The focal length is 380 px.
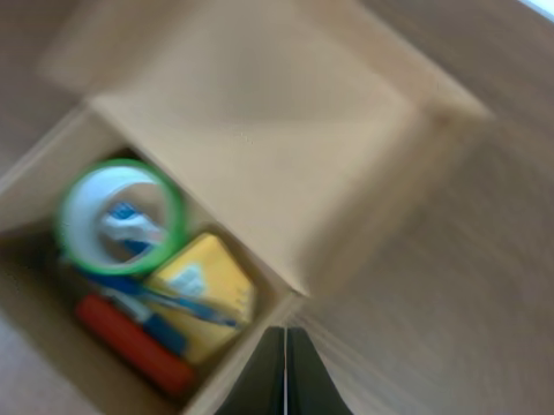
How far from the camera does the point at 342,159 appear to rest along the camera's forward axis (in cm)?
22.2

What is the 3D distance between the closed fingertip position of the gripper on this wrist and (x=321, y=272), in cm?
13.3

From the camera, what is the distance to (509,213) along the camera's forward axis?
1.112 feet

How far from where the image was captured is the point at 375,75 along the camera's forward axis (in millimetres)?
215

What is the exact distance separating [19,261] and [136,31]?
204 mm

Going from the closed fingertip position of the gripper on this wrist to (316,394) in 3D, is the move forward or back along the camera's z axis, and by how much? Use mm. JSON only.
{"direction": "back", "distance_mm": 34}

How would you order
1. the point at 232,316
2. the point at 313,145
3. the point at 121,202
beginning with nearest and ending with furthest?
the point at 313,145
the point at 232,316
the point at 121,202

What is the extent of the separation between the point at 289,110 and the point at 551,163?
281mm

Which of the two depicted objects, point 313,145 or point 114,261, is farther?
point 114,261

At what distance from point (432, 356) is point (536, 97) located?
0.883 feet

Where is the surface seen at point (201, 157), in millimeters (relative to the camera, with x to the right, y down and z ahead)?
(-48, -32, 238)

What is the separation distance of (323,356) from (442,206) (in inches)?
6.77

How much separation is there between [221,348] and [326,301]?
0.318 feet

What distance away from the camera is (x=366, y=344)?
0.321 m

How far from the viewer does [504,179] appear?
0.344 meters

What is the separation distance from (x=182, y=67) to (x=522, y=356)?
0.360 meters

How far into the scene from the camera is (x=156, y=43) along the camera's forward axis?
24.0 cm

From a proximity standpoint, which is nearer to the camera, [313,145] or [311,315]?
[313,145]

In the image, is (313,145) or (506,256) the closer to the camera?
(313,145)

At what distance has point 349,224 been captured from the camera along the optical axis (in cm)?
22.2

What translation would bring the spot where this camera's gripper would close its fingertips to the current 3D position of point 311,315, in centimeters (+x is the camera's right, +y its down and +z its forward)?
(2.7, 5.9, 23.0)

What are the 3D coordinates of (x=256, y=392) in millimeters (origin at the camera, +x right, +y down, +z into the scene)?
(-3, 31, 62)

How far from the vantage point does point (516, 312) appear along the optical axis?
324mm

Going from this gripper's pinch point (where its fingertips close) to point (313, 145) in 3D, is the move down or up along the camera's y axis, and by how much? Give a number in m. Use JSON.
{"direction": "up", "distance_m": 0.072}

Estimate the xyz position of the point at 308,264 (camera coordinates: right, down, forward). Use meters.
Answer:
(0.019, 0.035, 0.228)

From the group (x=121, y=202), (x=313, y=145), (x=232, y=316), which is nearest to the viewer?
(x=313, y=145)

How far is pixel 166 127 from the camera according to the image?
24.1 centimetres
